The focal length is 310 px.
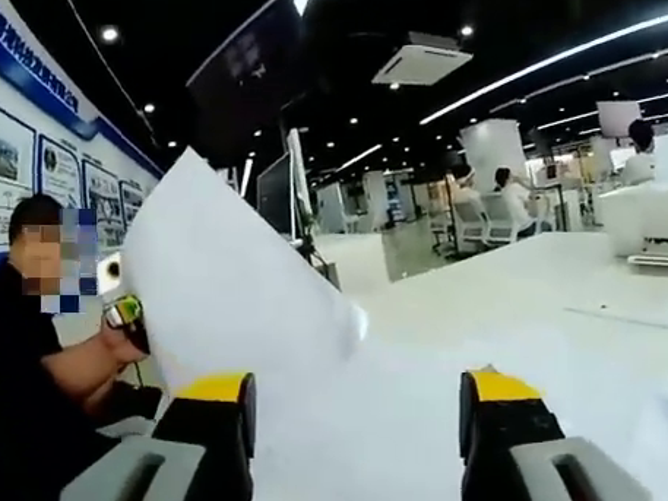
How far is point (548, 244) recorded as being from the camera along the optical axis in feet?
2.410

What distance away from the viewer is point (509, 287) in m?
0.517

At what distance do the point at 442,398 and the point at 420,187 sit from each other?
480.5 centimetres

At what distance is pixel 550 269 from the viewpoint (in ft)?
1.765

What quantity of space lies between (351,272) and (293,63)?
5.196 ft

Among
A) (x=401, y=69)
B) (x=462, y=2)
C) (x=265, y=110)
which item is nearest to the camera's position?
(x=265, y=110)

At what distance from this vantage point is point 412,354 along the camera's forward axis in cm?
37.3

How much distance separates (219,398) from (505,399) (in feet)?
0.284

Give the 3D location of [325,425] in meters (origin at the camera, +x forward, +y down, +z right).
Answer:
(0.261, 0.168, -0.011)

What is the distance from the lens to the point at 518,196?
2605mm

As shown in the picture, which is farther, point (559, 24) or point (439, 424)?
point (559, 24)

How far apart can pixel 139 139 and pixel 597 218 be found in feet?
23.664

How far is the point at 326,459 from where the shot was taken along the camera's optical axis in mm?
213

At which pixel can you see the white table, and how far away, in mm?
(544, 269), 555 mm

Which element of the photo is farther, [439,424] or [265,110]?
[265,110]

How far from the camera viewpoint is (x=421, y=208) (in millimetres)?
4767

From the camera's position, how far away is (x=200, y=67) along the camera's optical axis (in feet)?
2.947

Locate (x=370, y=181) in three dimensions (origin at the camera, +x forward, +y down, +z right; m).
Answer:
(4.866, -1.110, 0.585)
